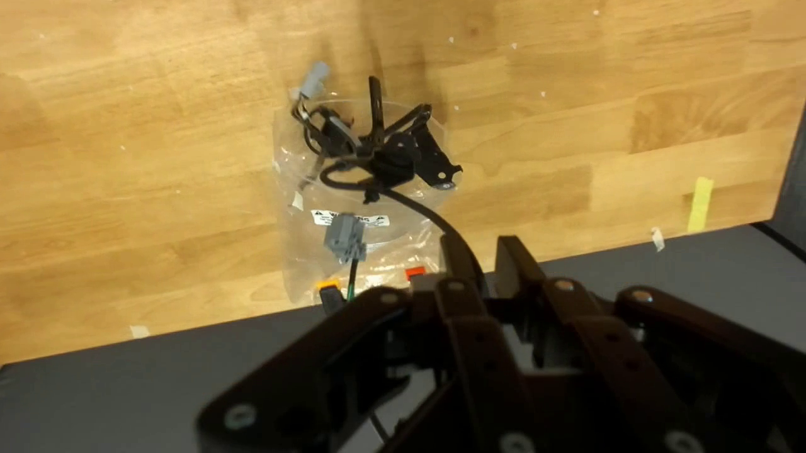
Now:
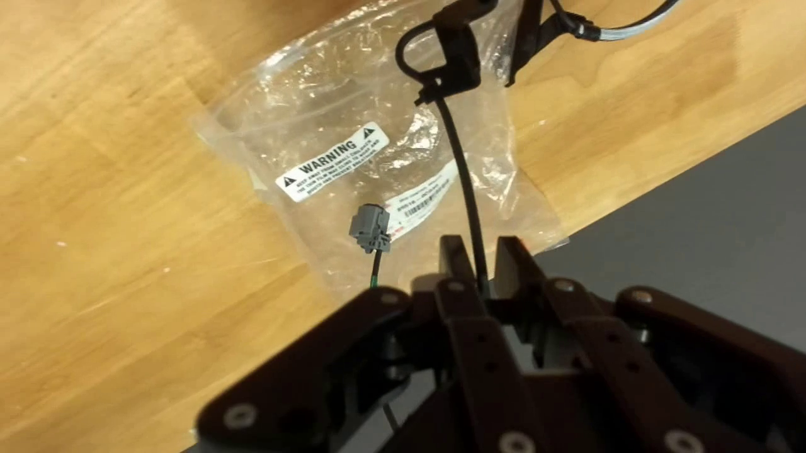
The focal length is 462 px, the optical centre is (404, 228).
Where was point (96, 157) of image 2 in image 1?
[173, 103]
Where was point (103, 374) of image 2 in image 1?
[96, 251]
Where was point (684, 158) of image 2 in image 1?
[548, 251]
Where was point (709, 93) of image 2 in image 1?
[569, 211]
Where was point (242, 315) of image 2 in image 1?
[212, 246]
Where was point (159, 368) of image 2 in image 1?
[136, 263]
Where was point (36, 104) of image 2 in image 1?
[156, 60]
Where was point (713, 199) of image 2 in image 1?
hidden
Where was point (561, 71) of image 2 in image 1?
[475, 160]
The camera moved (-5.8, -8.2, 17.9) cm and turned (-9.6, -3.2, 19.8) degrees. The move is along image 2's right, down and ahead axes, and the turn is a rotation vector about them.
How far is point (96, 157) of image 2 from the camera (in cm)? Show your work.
In image 1: (173, 103)
Lens distortion: small
With the camera's turn undone = (173, 103) rotated by (9.6, 3.2, -19.8) degrees = (152, 107)
Parallax in x = 152 - 96 = 56 px
Pixels from centre = 152 - 404 = -252 px
Depth = (focal length × move right - pixels from centre × move ahead) / parallax = (462 × (-5.8) - (-252) × 17.9) / 56 = (-2679.6 - (-4510.8)) / 56 = 1831.2 / 56 = 32.7 cm
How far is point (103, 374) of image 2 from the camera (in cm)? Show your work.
In image 1: (96, 251)
Lens distortion: small
With the camera's turn undone = (96, 251) rotated by (9.6, 3.2, -19.8) degrees = (147, 270)
Parallax in y = 270 - 374 = -104 px
Pixels from centre = 270 - 228 = 42 px
Depth = (focal length × move down - pixels from centre × move ahead) / parallax = (462 × (-8.2) - 42 × 17.9) / (-104) = (-3788.4 - 751.8) / (-104) = -4540.2 / (-104) = 43.7 cm
